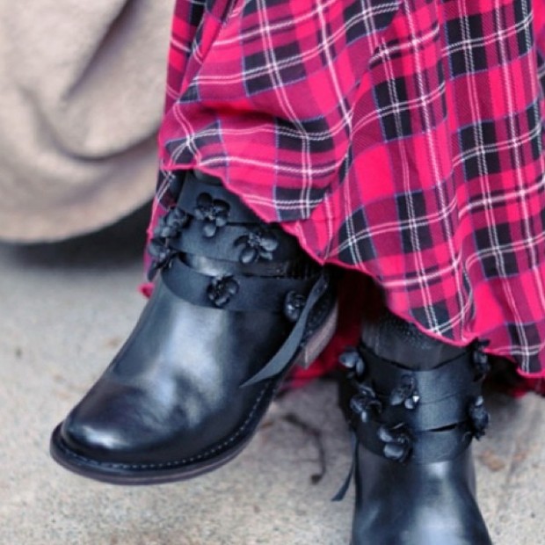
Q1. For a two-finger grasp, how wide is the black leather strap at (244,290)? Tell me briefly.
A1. About 0.025 m, judging by the image.

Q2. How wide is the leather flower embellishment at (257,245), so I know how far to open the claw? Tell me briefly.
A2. Best guess: 0.032 m.

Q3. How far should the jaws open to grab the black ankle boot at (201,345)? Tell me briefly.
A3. Somewhere near 0.113 m.

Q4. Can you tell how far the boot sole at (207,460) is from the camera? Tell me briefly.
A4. The depth is 1.059 m.

